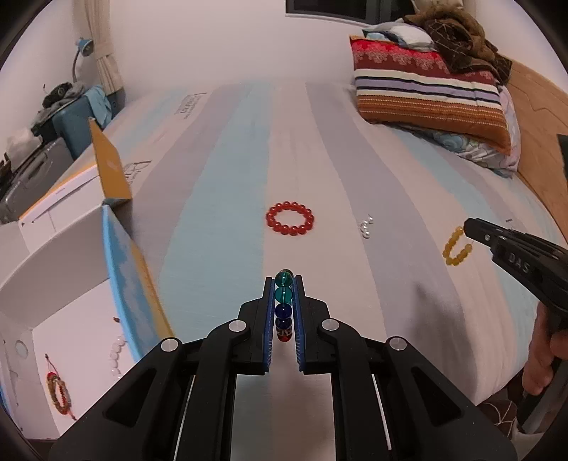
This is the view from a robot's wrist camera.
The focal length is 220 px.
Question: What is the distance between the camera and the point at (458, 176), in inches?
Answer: about 19.5 inches

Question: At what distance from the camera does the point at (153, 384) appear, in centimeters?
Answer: about 4.2 centimeters

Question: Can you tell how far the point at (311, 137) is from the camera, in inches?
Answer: about 22.7 inches

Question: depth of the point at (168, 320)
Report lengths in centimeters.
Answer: about 23.6 centimeters

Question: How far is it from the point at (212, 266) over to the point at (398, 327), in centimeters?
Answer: about 26.4 centimeters

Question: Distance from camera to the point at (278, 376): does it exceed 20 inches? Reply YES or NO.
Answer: NO

